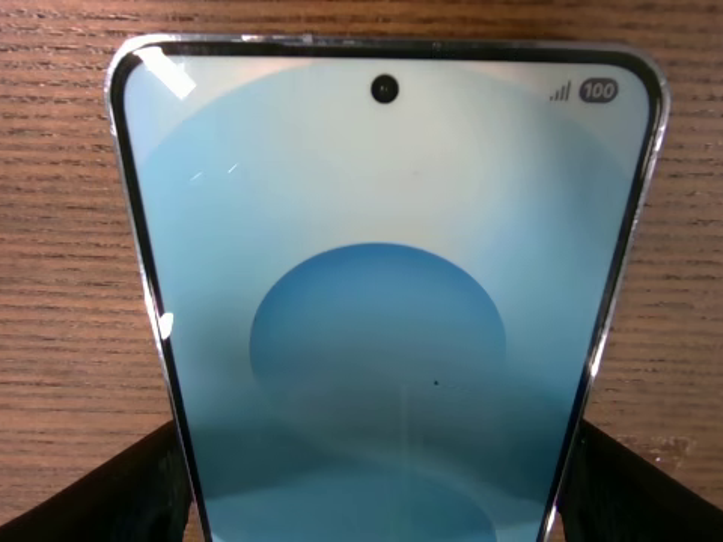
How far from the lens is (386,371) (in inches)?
3.17

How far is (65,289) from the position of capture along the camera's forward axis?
3.33 inches

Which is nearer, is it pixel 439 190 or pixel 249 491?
pixel 439 190

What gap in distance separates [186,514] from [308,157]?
71 millimetres

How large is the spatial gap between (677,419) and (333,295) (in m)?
0.074

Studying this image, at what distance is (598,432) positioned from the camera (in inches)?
3.22

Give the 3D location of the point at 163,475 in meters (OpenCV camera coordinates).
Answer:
(-0.033, 0.035, 0.083)

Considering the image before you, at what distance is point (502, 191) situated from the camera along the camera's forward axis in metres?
0.068

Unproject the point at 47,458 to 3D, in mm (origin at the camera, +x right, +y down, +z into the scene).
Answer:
(-65, 39, 102)

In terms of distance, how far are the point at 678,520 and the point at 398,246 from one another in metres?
0.049

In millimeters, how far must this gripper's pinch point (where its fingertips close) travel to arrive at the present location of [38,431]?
67

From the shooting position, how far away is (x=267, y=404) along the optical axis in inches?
3.29

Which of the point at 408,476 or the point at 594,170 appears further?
the point at 408,476

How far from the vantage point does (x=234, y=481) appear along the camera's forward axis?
91 millimetres

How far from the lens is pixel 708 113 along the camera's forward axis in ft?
0.230

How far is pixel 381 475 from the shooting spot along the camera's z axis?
0.090 meters

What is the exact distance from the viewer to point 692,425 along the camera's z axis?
95 millimetres

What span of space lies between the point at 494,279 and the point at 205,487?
65 mm

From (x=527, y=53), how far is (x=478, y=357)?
4.6cm

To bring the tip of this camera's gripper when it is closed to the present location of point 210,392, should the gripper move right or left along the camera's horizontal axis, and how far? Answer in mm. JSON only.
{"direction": "left", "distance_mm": 27}

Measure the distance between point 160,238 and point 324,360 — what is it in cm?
3.1

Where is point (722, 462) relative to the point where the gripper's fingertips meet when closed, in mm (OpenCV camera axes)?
(74, 6, 4)

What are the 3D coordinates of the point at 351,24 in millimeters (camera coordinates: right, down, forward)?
(-1, -33, 66)

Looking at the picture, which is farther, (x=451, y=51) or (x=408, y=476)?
(x=408, y=476)
